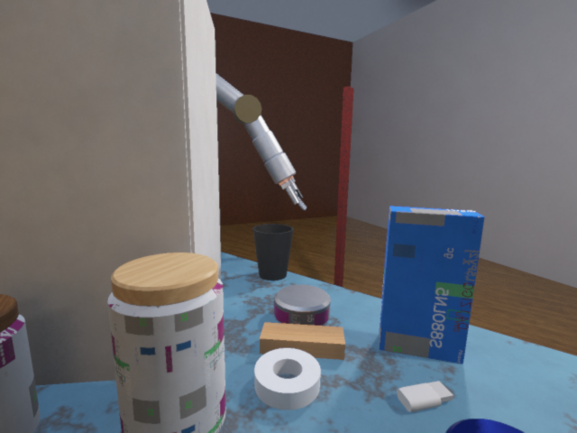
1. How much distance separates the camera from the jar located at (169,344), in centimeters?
About 22.4cm from the camera.
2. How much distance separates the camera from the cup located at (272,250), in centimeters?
About 58.8cm from the camera.
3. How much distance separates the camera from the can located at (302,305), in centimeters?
About 43.9cm from the camera.
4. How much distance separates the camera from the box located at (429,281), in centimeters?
About 36.6cm from the camera.
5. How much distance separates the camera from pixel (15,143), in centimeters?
About 28.1cm from the camera.
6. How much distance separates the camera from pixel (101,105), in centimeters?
About 28.4cm from the camera.
